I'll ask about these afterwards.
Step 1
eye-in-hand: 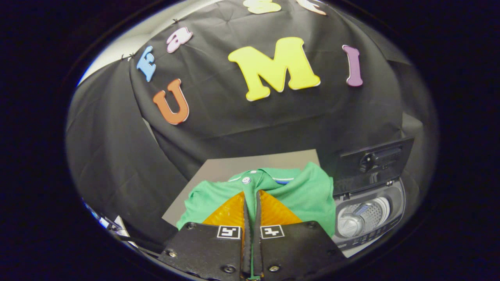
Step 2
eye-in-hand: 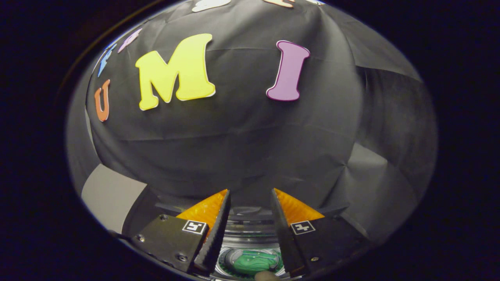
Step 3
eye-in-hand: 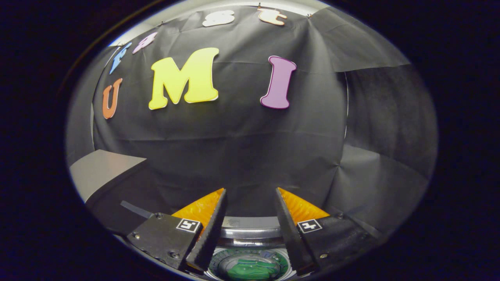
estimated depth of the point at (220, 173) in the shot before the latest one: 0.63 m
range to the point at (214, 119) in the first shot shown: 0.67 m
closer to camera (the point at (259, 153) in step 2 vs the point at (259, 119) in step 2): The point at (259, 119) in step 2
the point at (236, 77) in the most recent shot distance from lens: 0.47 m
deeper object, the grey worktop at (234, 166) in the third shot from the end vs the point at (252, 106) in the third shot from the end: The point at (252, 106) in the third shot from the end
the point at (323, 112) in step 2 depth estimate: 0.46 m
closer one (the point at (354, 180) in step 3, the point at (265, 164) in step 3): The point at (354, 180) in step 3
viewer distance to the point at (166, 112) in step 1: 0.67 m
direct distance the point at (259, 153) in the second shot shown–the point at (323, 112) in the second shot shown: 0.36 m
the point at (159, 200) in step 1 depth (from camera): 0.62 m
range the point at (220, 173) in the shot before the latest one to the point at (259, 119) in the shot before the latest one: 0.37 m
